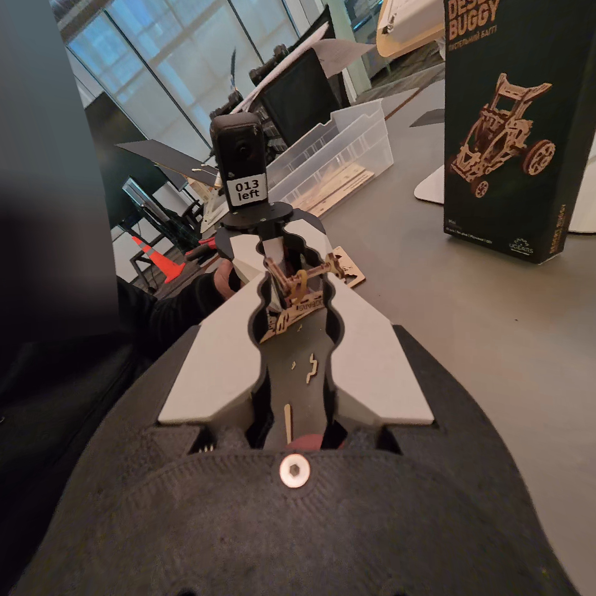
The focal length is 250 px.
### Tell me which of the dark model box seen at (516, 129) and the thin stick seen at (287, 422) is more distant from the lens.
the thin stick

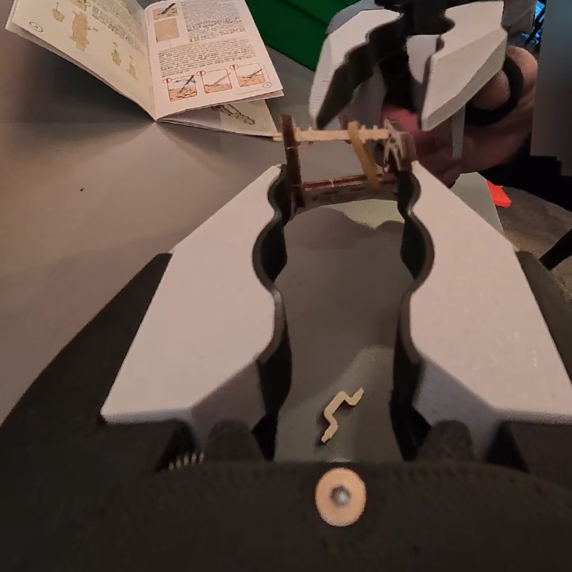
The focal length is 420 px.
### Tell me which of the grey table seen at (8, 222) and the open instruction booklet seen at (147, 33) is more distant from the lens.
the open instruction booklet

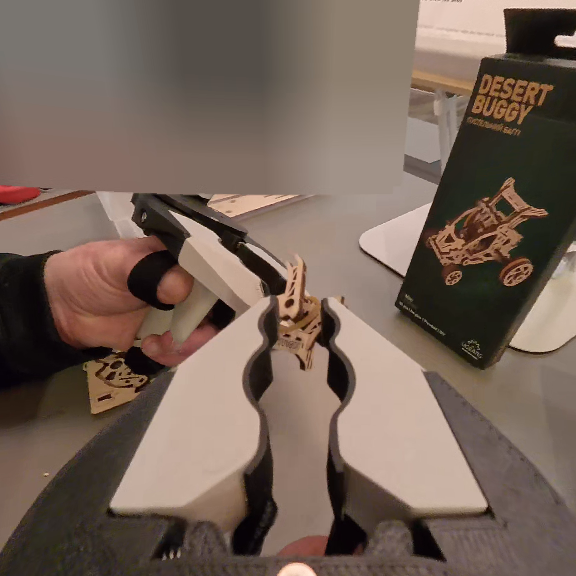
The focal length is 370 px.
### Tell me which of the cut parts sheet seen at (110, 380) and the dark green model box seen at (492, 205) is more distant from the lens.
the cut parts sheet

